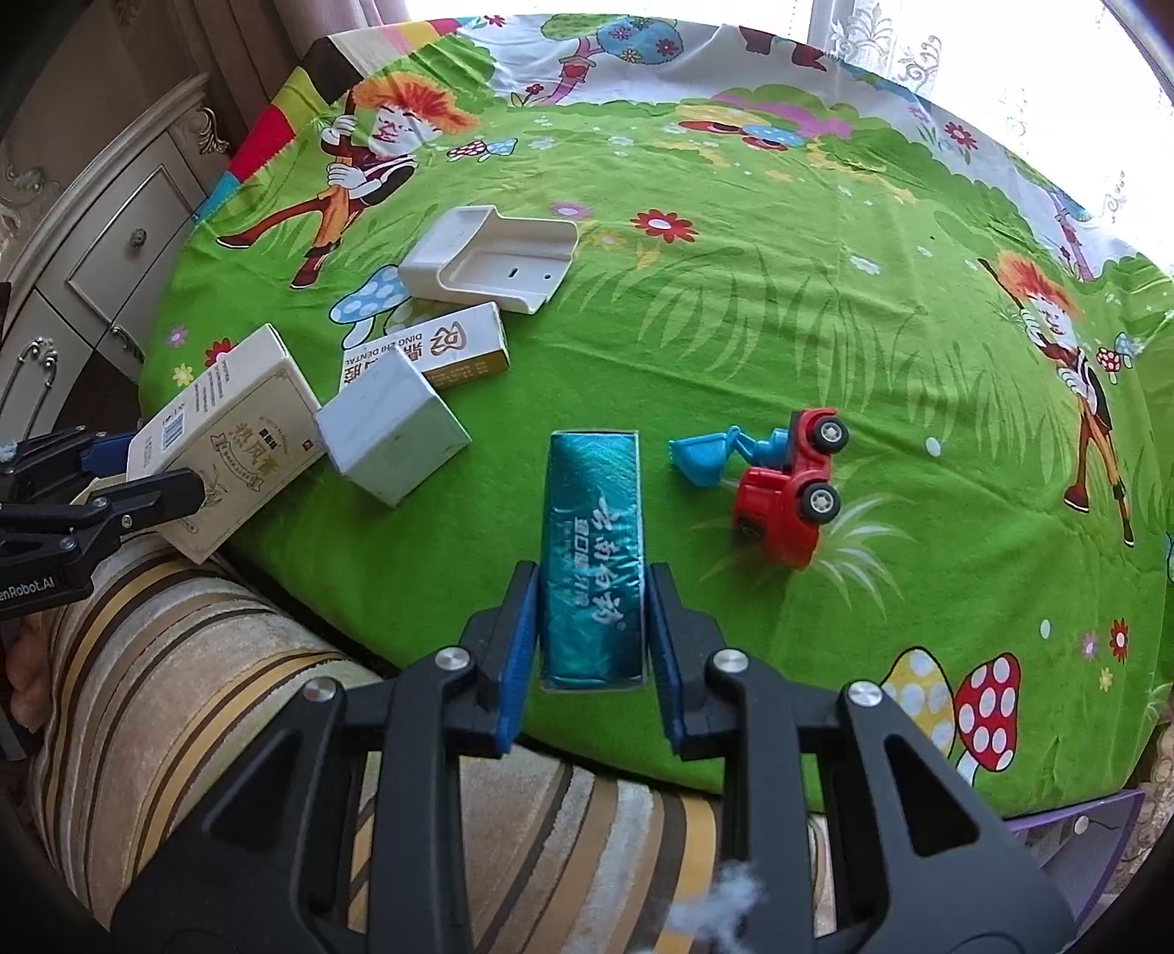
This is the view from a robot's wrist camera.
Q: 0.06 meters of clearance, enough for the teal box?
A: Yep.
Q: How far does the camera sit from the green cloth, in m?
A: Approximately 0.201 meters.
Q: What's the spatial distance between the teal box at pixel (593, 547) and the green cloth at pixel (808, 331), in m?
A: Approximately 0.164 meters.
